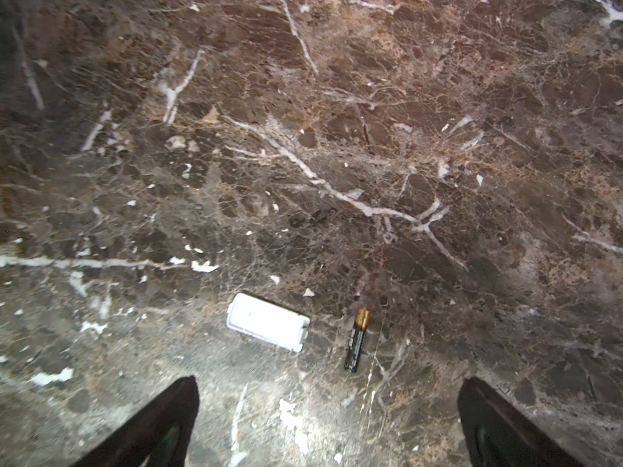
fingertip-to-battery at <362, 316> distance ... 10.4 cm
